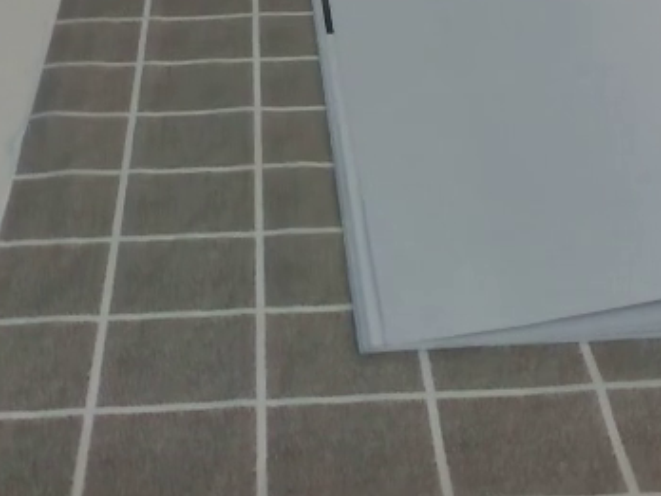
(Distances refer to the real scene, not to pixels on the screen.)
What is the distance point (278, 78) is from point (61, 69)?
0.09m

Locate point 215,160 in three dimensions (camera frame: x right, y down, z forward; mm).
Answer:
(-43, -33, 426)

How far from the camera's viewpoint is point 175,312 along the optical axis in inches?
14.16

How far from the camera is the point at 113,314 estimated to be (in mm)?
360

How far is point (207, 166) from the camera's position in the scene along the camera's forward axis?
0.42m

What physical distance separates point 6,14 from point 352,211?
0.22m

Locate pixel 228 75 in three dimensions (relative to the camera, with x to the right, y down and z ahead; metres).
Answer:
(-0.042, -0.072, 0.475)

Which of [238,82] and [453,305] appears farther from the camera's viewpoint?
[238,82]

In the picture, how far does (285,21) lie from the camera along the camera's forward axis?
510mm

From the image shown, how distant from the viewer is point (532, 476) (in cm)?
30.7

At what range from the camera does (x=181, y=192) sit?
410mm

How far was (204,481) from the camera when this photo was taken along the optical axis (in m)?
0.31

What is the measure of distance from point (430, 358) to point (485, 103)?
0.14m

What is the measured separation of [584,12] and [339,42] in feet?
0.34

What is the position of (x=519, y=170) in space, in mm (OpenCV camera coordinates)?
(67, -28, 407)

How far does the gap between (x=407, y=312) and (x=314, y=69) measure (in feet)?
0.52

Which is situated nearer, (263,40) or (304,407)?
(304,407)

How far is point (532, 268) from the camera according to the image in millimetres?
364

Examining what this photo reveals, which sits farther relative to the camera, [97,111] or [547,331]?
[97,111]

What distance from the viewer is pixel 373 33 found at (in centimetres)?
49.3

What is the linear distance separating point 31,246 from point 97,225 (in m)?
0.02
